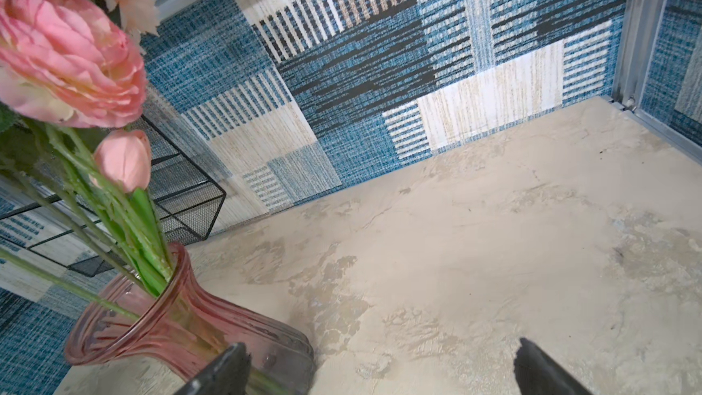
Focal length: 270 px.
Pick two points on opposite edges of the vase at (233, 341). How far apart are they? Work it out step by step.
Actual span ≈ 22.3 cm
Endpoints: (101, 295), (314, 369)
Span in pixels = √((314 − 101)² + (369 − 295)²) = 225 px
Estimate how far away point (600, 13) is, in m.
0.426
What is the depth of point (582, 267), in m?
0.309
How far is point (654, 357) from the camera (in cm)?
23.8
